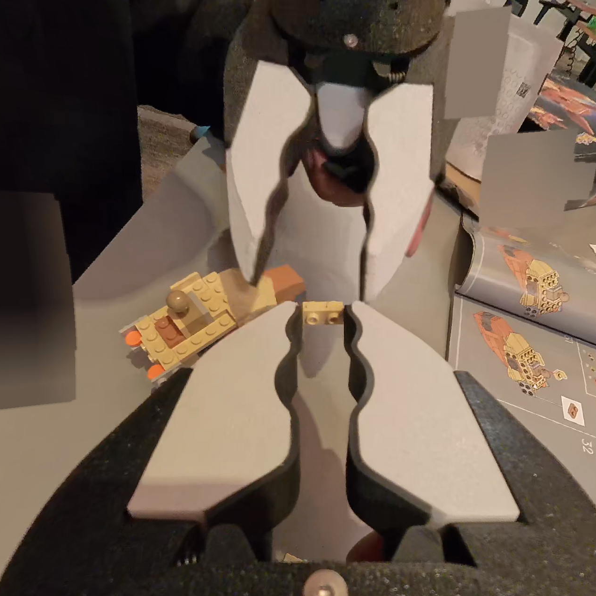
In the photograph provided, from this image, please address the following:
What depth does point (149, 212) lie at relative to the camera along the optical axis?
0.313 metres

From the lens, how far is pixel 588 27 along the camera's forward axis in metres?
3.079

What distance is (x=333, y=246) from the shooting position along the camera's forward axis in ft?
1.064

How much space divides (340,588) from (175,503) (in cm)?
3.1

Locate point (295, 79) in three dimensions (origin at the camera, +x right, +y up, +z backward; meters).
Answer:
(0.000, 0.089, -0.167)

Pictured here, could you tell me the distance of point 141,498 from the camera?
0.064m

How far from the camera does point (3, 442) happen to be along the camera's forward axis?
180 millimetres

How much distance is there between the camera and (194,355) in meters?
0.202

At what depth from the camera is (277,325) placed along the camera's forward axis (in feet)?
0.365

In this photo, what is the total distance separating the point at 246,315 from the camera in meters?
0.194

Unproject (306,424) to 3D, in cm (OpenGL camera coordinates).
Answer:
(0.6, -7.3, -20.8)

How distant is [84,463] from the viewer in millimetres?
71

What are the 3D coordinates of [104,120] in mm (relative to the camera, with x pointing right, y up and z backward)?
(-137, 124, -297)

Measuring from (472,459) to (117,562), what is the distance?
6.2cm
